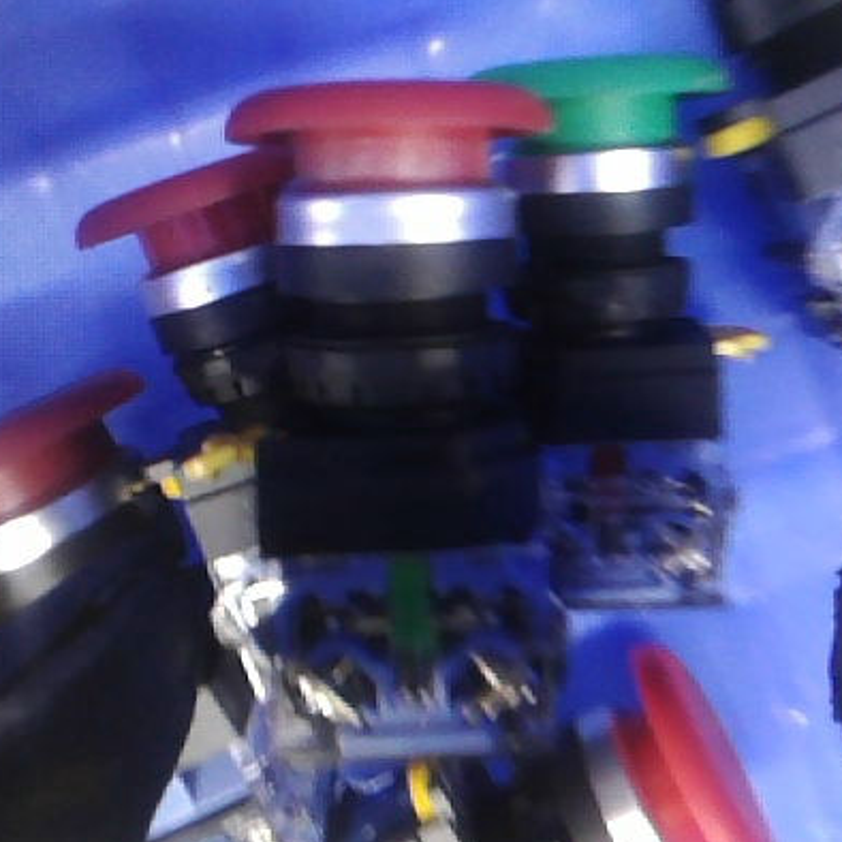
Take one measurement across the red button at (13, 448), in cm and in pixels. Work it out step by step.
Real size ≈ 1.3 cm
Edge pixels: (0, 419), (39, 504)
Apparent size = √((39 - 0)² + (504 - 419)²) = 94 px
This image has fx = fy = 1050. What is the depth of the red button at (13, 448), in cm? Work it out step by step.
Depth = focal length · real size / apparent size = 1050 · 1.3 / 94 = 14.5 cm
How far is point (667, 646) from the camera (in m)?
0.176
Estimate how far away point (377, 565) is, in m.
0.121
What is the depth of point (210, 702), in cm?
14.6
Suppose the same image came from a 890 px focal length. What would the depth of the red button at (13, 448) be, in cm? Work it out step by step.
Depth = focal length · real size / apparent size = 890 · 1.3 / 94 = 12.3 cm
